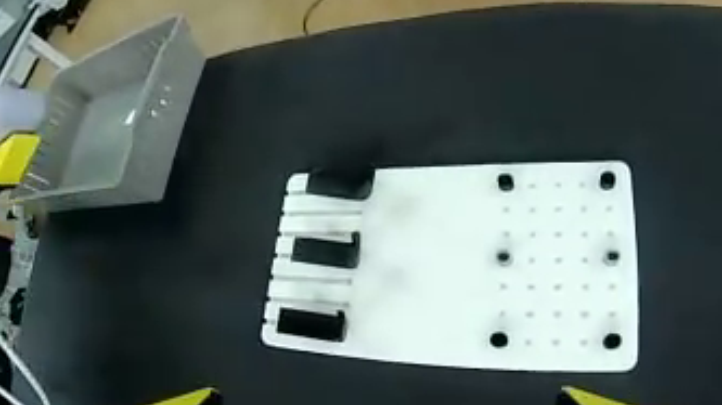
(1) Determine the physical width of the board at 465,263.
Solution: 15.9 centimeters
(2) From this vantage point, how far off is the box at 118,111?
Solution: 58.6 centimeters
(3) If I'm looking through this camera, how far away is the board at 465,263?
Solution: 34.1 centimeters
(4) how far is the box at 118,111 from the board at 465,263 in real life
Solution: 58.2 centimeters
